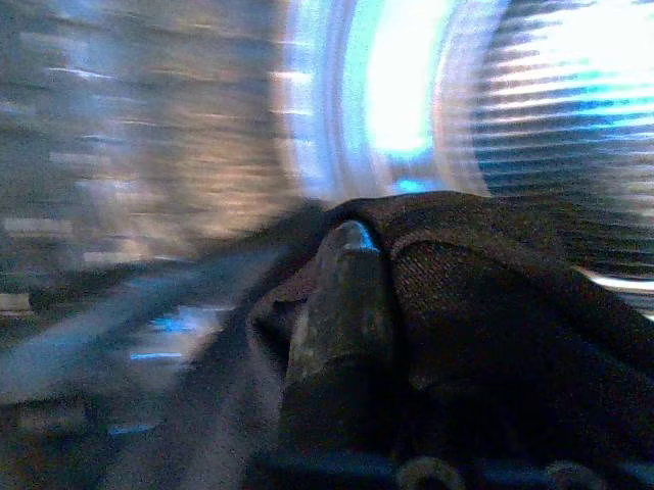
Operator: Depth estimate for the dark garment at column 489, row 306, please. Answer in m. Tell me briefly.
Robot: 0.071 m.
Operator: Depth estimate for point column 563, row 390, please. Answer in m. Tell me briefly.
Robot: 0.068 m.
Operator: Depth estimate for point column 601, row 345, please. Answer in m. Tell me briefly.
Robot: 0.072 m.
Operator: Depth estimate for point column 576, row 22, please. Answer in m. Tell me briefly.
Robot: 0.350 m.
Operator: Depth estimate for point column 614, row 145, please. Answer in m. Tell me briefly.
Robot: 0.363 m.
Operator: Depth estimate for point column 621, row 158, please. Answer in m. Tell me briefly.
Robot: 0.362 m.
